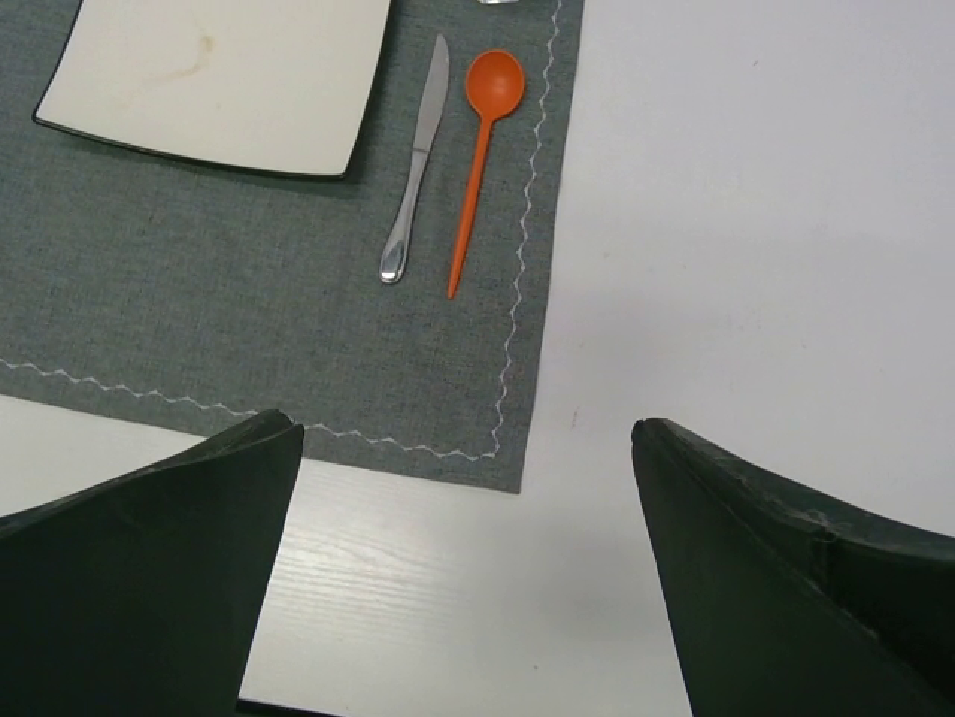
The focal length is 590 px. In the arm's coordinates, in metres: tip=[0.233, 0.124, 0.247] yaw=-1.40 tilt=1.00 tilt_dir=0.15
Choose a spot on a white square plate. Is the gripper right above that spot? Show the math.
White square plate: at (226, 76)
Going straight down, the gripper lands at: (460, 429)
Offset right in the image ≈ -0.166 m
Offset up in the image ≈ 0.245 m
Image right, in the arm's axes = (cos(yaw), sin(yaw)) = (cos(-1.40), sin(-1.40)) = (0.170, -0.985)
Image up, in the arm's axes = (-sin(yaw), cos(yaw)) = (0.985, 0.170)
Move = offset right · image right + offset up · image up = -0.166 · (0.170, -0.985) + 0.245 · (0.985, 0.170) = (0.213, 0.205) m
Goal = tip + move = (0.233, 0.124) + (0.213, 0.205) = (0.446, 0.329) m
Distance to move = √(0.213² + 0.205²) = 0.296 m
Lined up (within 0.02 m)? 0.296 ≥ 0.02, so no
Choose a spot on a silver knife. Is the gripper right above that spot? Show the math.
Silver knife: at (415, 166)
Going straight down, the gripper lands at: (460, 429)
Offset right in the image ≈ -0.033 m
Offset up in the image ≈ 0.182 m
Image right, in the arm's axes = (cos(yaw), sin(yaw)) = (cos(-1.40), sin(-1.40)) = (0.170, -0.985)
Image up, in the arm's axes = (-sin(yaw), cos(yaw)) = (0.985, 0.170)
Move = offset right · image right + offset up · image up = -0.033 · (0.170, -0.985) + 0.182 · (0.985, 0.170) = (0.174, 0.063) m
Goal = tip + move = (0.233, 0.124) + (0.174, 0.063) = (0.407, 0.187) m
Distance to move = √(0.174² + 0.063²) = 0.185 m
Lined up (within 0.02 m)? 0.185 ≥ 0.02, so no
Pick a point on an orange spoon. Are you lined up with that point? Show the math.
Orange spoon: at (481, 150)
Going straight down, the gripper lands at: (460, 429)
Offset right in the image ≈ 0.013 m
Offset up in the image ≈ 0.194 m
Image right, in the arm's axes = (cos(yaw), sin(yaw)) = (cos(-1.40), sin(-1.40)) = (0.170, -0.985)
Image up, in the arm's axes = (-sin(yaw), cos(yaw)) = (0.985, 0.170)
Move = offset right · image right + offset up · image up = 0.013 · (0.170, -0.985) + 0.194 · (0.985, 0.170) = (0.193, 0.020) m
Goal = tip + move = (0.233, 0.124) + (0.193, 0.020) = (0.426, 0.144) m
Distance to move = √(0.193² + 0.020²) = 0.194 m
Lined up (within 0.02 m)? 0.194 ≥ 0.02, so no
